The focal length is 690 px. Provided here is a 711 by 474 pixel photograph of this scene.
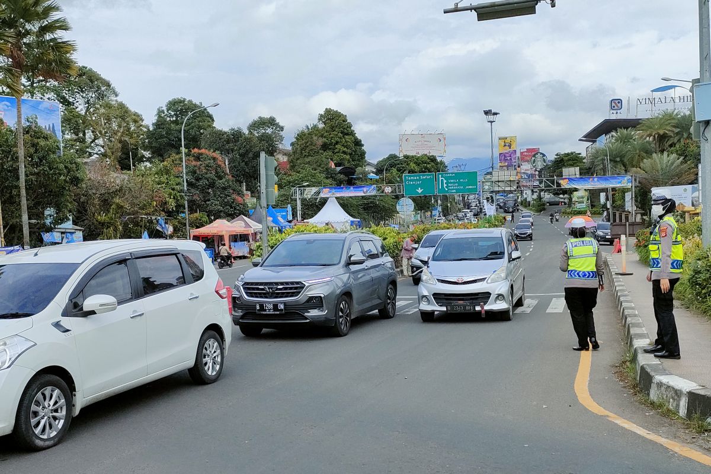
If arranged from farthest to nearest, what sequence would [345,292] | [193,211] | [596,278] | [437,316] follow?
[193,211], [437,316], [345,292], [596,278]

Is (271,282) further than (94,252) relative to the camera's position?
Yes

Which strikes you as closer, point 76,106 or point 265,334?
point 265,334

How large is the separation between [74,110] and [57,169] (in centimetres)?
3392

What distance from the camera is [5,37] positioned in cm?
2006

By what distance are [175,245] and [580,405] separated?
4.74m

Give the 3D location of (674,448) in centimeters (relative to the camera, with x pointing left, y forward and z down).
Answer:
(-248, 534, 164)

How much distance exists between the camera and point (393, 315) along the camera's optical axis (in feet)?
47.0

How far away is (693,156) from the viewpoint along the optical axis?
64188 millimetres

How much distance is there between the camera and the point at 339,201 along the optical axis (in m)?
65.7

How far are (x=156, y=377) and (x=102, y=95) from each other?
61.8 m

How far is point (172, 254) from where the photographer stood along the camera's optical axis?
7.84m

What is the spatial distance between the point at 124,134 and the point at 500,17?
53869mm

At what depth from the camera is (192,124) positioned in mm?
76312

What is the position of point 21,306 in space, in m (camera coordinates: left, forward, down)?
(2.91, 5.98, 0.60)

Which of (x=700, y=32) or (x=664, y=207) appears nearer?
(x=664, y=207)

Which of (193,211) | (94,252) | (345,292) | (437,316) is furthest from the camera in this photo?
(193,211)

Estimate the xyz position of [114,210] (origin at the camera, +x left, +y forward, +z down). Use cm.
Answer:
(1338, 3806, -146)

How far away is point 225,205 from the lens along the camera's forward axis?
176 ft

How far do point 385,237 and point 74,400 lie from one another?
21611 mm

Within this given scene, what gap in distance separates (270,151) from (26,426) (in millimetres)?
66770

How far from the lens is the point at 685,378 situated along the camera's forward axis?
6723 mm

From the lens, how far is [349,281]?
470 inches
